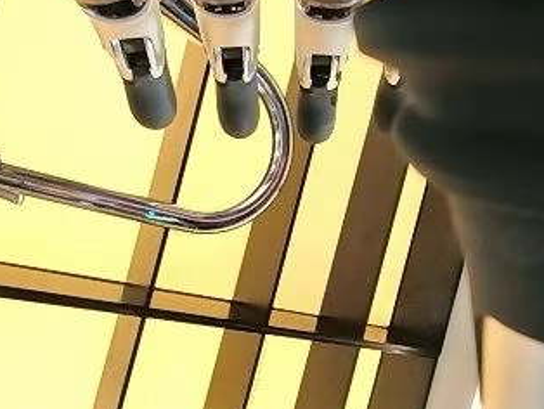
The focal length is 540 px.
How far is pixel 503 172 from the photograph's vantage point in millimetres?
61

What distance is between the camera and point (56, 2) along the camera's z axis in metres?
0.70

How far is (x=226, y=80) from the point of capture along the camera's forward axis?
18.9 centimetres

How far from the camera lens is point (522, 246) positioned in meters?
0.07

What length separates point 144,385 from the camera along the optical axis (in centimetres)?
77.7

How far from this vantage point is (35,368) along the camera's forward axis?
71.3 centimetres

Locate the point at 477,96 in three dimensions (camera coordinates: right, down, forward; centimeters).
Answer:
(2.2, -1.2, 6.0)

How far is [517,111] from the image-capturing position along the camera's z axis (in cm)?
5.9

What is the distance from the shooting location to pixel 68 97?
0.73 m

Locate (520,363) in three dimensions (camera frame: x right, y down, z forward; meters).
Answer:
(0.034, 0.022, 0.072)

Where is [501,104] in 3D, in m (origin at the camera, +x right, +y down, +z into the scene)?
(0.025, -0.010, 0.059)

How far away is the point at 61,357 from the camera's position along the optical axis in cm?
72.7
